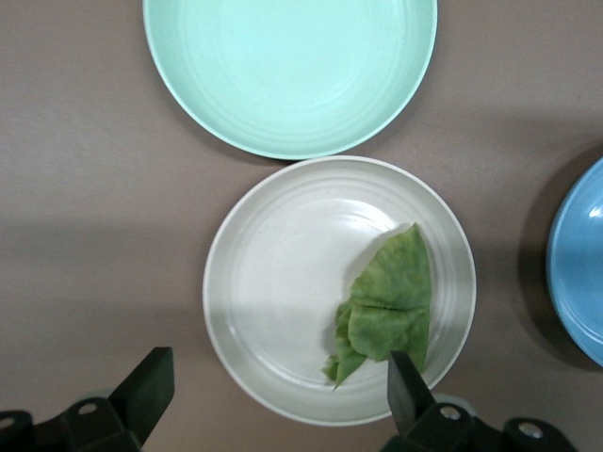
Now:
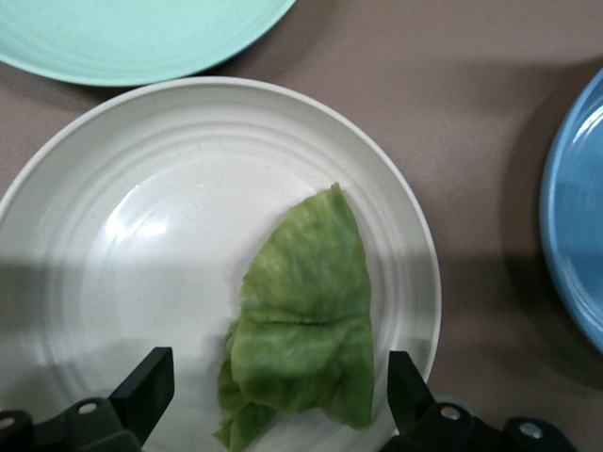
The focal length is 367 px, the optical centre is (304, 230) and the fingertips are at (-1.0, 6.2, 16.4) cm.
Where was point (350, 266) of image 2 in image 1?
[421, 277]
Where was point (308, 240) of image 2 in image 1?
[396, 259]
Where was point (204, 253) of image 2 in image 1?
[327, 260]
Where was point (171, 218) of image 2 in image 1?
[307, 236]
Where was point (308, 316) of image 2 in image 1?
[390, 304]
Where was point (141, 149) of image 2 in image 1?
[293, 192]
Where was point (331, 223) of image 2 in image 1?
[411, 249]
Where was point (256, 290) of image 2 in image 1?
[361, 287]
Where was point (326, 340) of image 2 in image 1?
[404, 320]
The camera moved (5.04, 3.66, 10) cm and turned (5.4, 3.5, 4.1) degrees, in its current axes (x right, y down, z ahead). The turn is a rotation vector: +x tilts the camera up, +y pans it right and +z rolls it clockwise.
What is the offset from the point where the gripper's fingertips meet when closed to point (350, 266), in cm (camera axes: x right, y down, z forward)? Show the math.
Match in image 1: (421, 277)
Lens distortion: small
Without the rotation = (421, 277) rotated by (-5.4, -3.5, -4.1) degrees = (403, 304)
Parallax in x = 403 - 350 = 53 px
Pixels from centre = 403 - 304 = 99 px
Depth = (focal length * move right - pixels from centre * move ahead) / parallax = (367 * 5.04 - 99 * 10) / 53 = (1849.68 - 990) / 53 = 859.68 / 53 = 16.2 cm
Right of the camera = (x - centre x) * depth / focal length = (350 - 304) * 16.2 / 367 = 2.0 cm
Down from the camera = (y - centre y) * depth / focal length = (266 - 230) * 16.2 / 367 = 1.6 cm
Offset = (right, down, depth) - fingertips = (2.0, 1.6, 16.2) - (-1.0, 6.2, 16.4) = (3.0, -4.6, -0.2) cm
Would the fingertips close on that exact spot? no
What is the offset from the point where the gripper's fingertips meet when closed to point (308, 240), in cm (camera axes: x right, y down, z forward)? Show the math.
Match in image 1: (396, 259)
Lens distortion: small
Without the rotation = (396, 259) rotated by (-5.4, -3.5, -4.1) degrees = (376, 288)
Parallax in x = 376 - 308 = 68 px
Pixels from centre = 376 - 304 = 72 px
Depth = (focal length * move right - pixels from centre * move ahead) / parallax = (367 * 5.04 - 72 * 10) / 68 = (1849.68 - 720) / 68 = 1129.68 / 68 = 16.6 cm
Right of the camera = (x - centre x) * depth / focal length = (308 - 304) * 16.6 / 367 = 0.2 cm
Down from the camera = (y - centre y) * depth / focal length = (240 - 230) * 16.6 / 367 = 0.5 cm
Offset = (right, down, depth) - fingertips = (0.2, 0.5, 16.6) - (-1.0, 6.2, 16.4) = (1.2, -5.7, 0.2) cm
Would the fingertips close on that exact spot? no
